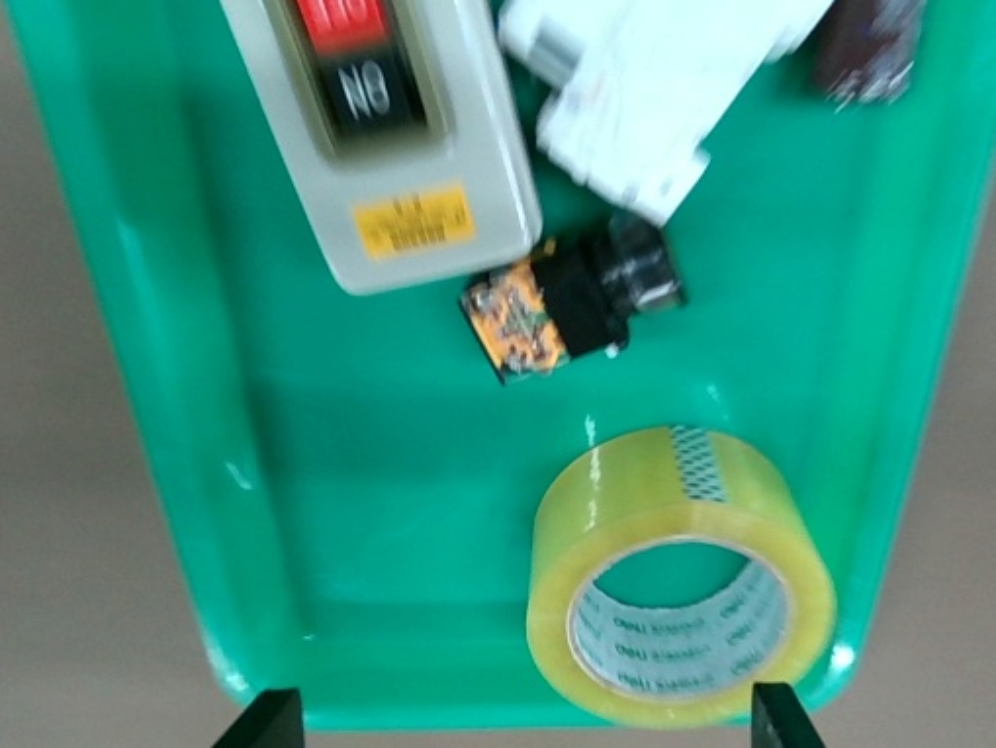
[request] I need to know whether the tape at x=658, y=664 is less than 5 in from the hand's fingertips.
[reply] No
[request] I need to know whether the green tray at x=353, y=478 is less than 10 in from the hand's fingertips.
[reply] Yes
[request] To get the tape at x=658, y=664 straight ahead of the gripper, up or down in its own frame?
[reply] Down
